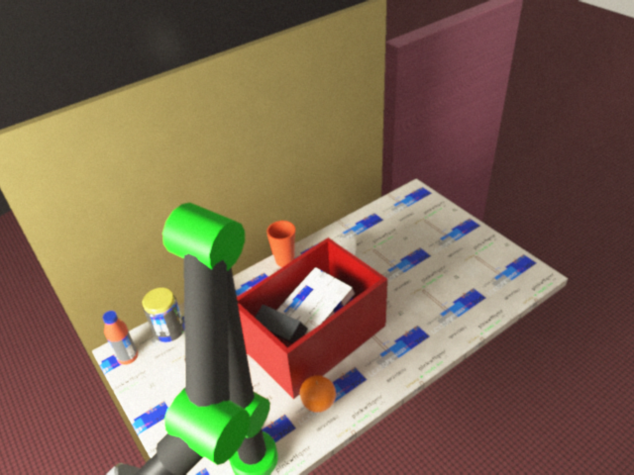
Q: is the box seen at (316, 299) further away than 3 ft from cam
Answer in JSON.
A: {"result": true}
Q: does the cup seen at (282, 245) sit closer to the lens than the block seen at (280, 325) does
Answer in JSON.
A: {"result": false}
Q: Tell me the distance between the block seen at (280, 325) and the box seen at (316, 299). I need it in feet. Answer in JSON.
A: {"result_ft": 0.4}
Q: Estimate the camera's range to the bottle seen at (120, 338). I need it in feet. Answer in JSON.
A: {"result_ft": 4.4}
Q: is the spot at (48, 429) closer than 3 ft to the camera
Answer in JSON.
A: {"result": false}
Q: Calculate the distance from the bottle seen at (120, 338) to the cup seen at (282, 245). I need it in feet. Answer in JSON.
A: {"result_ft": 1.5}
Q: Work out how far the spot at (148, 280) is from the camera's viewpoint. I need it in feet. Answer in JSON.
A: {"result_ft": 5.5}
Q: From the camera's point of view, which is nearer: the spot at (400, 410) or the spot at (343, 304)? Answer in JSON.
A: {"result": "spot at (343, 304)"}
